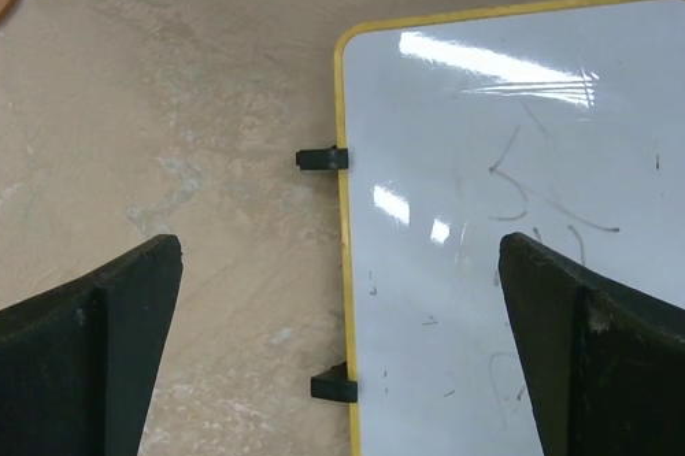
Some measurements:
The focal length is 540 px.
Compared with the jaws, is the whiteboard at (548,121) on the left or the right?
A. left
B. right
B.
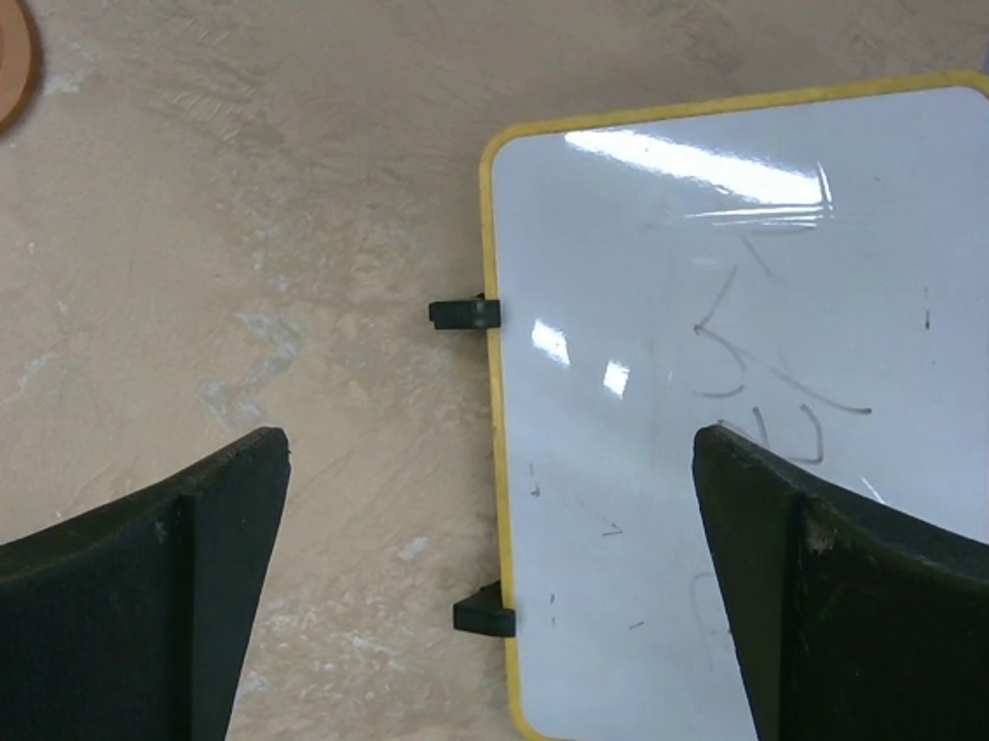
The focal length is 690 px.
Compared with the jaws, is the whiteboard at (771,265) on the left or the right?
A. left
B. right
B.
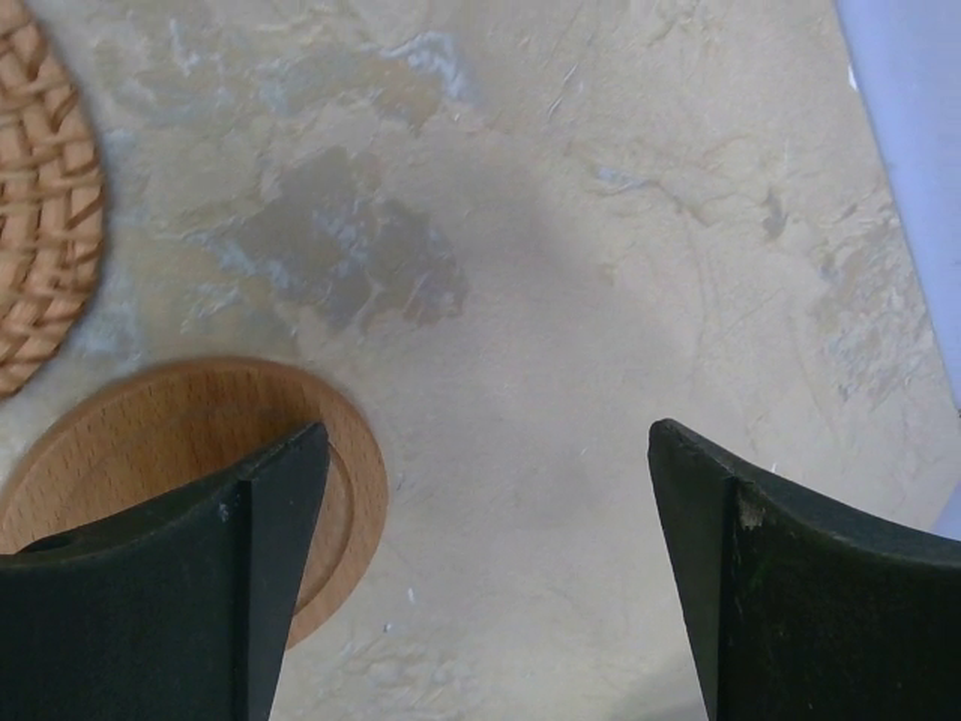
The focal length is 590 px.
Compared with the jaws, is the grooved coaster at (174,424) on the left or the right?
A. left
B. right
A.
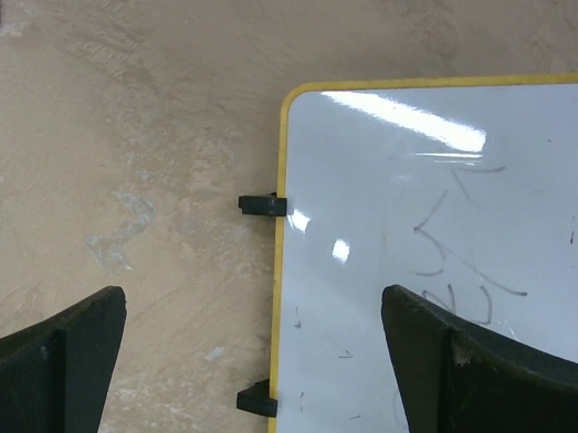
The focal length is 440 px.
Compared with the jaws, is the whiteboard at (459,194) on the left or the right?
A. left
B. right
B.
